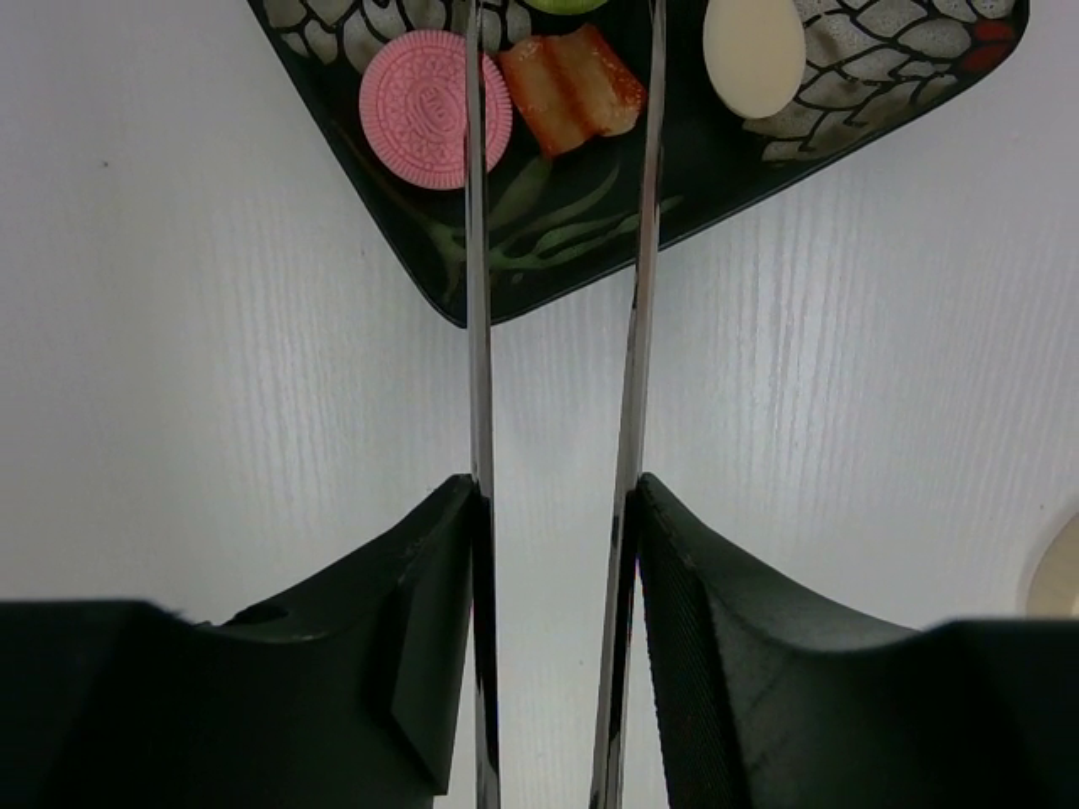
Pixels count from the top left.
Prompt: Looking at the food at column 575, row 93, how wide is it in inches?
Response: 1.3 inches

Prompt: What's the distance to the pink disc from the camera position in inches?
Response: 7.3 inches

Prompt: Could you estimate how far the food at column 575, row 93 is from the camera in inches?
Response: 7.5 inches

